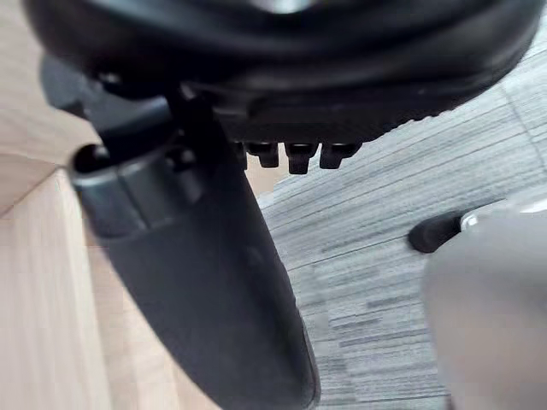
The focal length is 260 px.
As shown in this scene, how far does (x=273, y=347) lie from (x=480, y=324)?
70 millimetres

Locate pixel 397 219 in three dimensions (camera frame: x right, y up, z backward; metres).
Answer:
(0.262, -0.028, -0.570)

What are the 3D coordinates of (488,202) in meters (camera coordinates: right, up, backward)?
(0.406, 0.010, -0.499)

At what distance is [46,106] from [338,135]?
11.66 inches

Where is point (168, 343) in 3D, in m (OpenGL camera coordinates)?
(-0.026, -0.032, -0.060)

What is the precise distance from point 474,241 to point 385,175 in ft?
1.685

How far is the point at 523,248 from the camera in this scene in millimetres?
93

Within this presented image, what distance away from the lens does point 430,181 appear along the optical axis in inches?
21.53

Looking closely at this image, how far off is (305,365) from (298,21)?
0.080 metres

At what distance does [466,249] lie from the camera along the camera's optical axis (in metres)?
0.108

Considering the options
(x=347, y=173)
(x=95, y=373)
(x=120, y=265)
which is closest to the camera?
(x=120, y=265)

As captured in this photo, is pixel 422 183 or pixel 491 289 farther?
pixel 422 183

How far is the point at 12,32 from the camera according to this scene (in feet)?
0.591

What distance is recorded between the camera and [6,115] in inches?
9.00

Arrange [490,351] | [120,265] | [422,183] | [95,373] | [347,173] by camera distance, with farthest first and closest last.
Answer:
1. [347,173]
2. [422,183]
3. [95,373]
4. [490,351]
5. [120,265]

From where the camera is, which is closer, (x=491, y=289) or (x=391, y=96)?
(x=391, y=96)

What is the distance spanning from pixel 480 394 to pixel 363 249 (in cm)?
54.5

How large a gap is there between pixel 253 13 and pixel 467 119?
0.641 metres

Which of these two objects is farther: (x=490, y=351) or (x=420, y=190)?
(x=420, y=190)

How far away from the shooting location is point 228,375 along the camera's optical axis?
6.2 centimetres

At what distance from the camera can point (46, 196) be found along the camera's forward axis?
330 mm

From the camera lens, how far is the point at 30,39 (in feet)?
0.623

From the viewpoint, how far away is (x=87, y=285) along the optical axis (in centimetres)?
31.1
